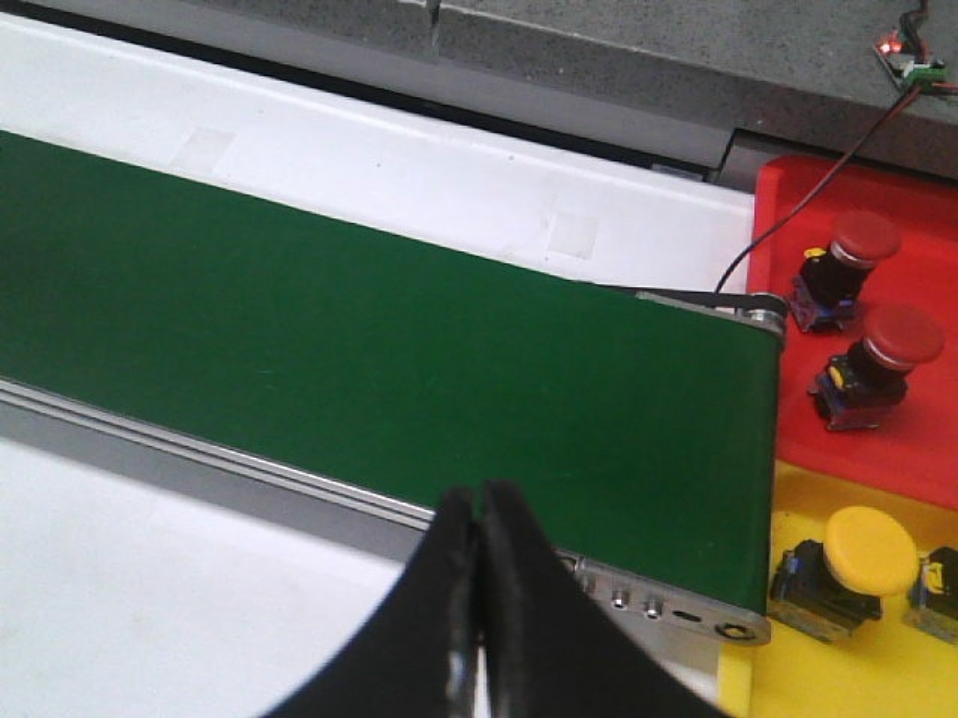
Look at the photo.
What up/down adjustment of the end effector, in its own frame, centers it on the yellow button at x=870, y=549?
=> In the gripper frame, the vertical correction needed to align with the yellow button at x=870, y=549 is 11.6 cm down.
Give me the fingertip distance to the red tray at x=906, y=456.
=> The red tray sits 38.5 cm from the gripper's fingertips.
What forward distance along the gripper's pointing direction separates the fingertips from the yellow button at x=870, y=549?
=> Along the gripper's pointing direction, the yellow button at x=870, y=549 lies ahead of the fingertips by 15.8 cm.
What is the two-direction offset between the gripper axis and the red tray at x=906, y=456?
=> Aligning the claw with the red tray at x=906, y=456 in the gripper's own frame takes 23.7 cm right and 13.6 cm down.
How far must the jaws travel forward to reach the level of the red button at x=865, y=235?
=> The forward offset of the red button at x=865, y=235 from the gripper's fingertips along the approach axis is 31.3 cm.
